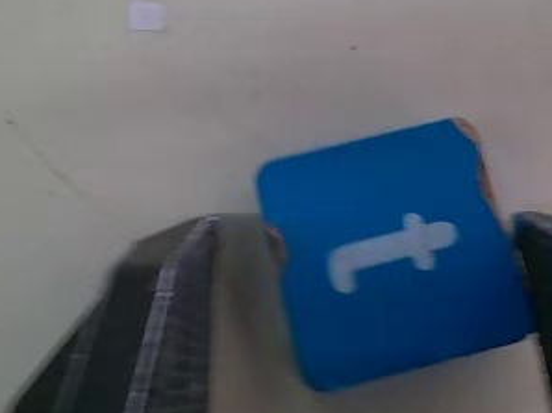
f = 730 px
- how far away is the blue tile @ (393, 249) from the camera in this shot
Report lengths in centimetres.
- 9.6 cm
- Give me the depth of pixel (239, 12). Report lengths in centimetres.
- 11.7 cm
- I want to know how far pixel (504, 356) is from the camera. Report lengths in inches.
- 4.1 in
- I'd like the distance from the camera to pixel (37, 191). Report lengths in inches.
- 4.2 in
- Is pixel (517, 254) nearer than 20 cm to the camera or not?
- Yes
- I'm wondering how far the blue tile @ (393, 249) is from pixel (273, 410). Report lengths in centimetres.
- 2.8 cm
